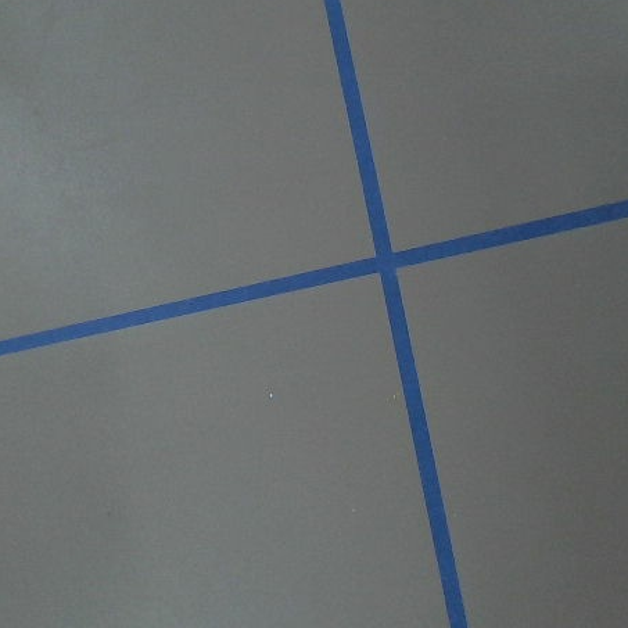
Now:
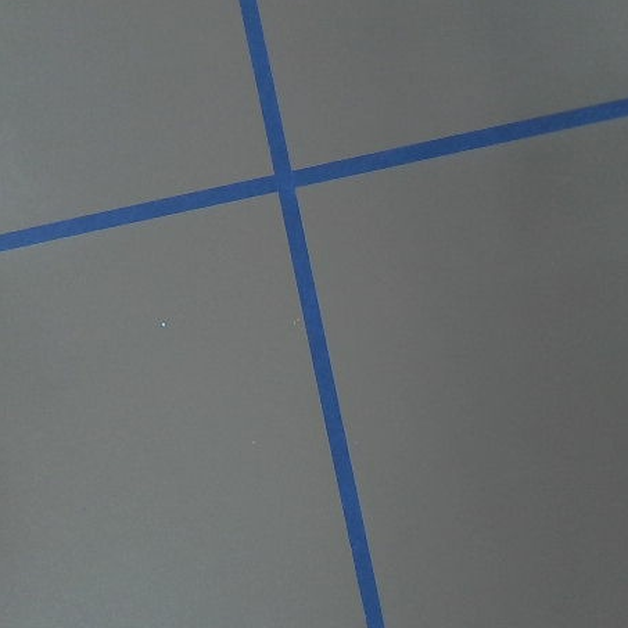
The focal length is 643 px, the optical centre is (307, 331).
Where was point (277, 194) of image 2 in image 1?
[379, 275]
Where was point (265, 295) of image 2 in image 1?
[366, 370]
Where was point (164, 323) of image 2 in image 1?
[271, 395]
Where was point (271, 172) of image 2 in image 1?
[372, 254]
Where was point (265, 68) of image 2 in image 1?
[368, 158]
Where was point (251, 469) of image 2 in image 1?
[352, 537]
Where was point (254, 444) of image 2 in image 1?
[355, 513]
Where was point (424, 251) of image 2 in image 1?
[524, 329]
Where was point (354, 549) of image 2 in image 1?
[453, 623]
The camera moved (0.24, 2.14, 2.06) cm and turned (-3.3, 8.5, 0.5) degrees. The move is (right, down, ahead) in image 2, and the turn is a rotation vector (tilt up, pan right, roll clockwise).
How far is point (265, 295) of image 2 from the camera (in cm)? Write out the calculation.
In image 1: (366, 370)
Lens distortion: small
Corrected for the turn = (366, 370) rotated by (3.3, -8.5, -0.5) degrees = (271, 333)
Disparity in y = 333 - 295 = 38 px
Pixels from centre = 333 - 331 = 2 px
Depth = (focal length * move down - pixels from centre * move ahead) / disparity = (643 * 2.14 - 2 * 2.06) / 38 = (1376.02 - 4.12) / 38 = 1371.9 / 38 = 36.1 cm
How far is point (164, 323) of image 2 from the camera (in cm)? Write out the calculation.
In image 1: (271, 395)
Lens distortion: small
Corrected for the turn = (271, 395) rotated by (3.3, -8.5, -0.5) degrees = (175, 359)
Disparity in y = 359 - 323 = 36 px
Pixels from centre = 359 - 331 = 28 px
Depth = (focal length * move down - pixels from centre * move ahead) / disparity = (643 * 2.14 - 28 * 2.06) / 36 = (1376.02 - 57.68) / 36 = 1318.34 / 36 = 36.6 cm
